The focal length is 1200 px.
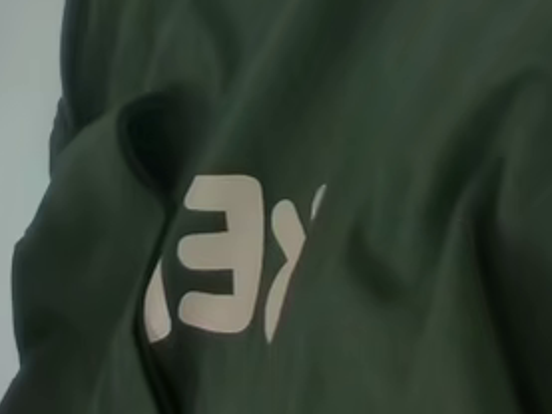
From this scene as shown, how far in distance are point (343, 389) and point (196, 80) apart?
7.45 inches

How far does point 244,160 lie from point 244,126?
0.038 feet

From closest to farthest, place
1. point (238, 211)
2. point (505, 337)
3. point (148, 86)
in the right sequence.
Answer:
1. point (505, 337)
2. point (238, 211)
3. point (148, 86)

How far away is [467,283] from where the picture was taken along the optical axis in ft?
0.877

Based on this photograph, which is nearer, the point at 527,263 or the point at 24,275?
the point at 527,263

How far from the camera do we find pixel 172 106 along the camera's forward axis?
0.481m

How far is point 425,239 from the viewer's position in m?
0.302

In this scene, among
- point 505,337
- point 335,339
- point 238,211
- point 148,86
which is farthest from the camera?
point 148,86

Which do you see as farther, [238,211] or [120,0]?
[120,0]

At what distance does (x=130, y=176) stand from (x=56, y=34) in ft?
0.801

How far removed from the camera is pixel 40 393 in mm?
490

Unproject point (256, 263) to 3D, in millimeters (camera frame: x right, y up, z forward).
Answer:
(-6, -18, 390)

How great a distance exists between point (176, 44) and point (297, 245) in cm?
15.2

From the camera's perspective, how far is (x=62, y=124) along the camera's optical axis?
0.580 metres

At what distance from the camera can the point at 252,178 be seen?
39.7cm

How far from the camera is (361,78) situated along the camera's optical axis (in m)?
0.362

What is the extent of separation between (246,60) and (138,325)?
0.105 meters

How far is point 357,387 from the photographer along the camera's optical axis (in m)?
0.309

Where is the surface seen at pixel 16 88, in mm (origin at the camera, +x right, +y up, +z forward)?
(-157, 72, 726)

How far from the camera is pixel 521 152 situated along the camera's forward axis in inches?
10.96

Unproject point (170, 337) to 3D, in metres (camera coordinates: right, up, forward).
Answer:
(-0.037, -0.046, 0.425)

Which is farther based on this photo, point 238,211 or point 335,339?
point 238,211

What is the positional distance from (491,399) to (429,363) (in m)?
0.022
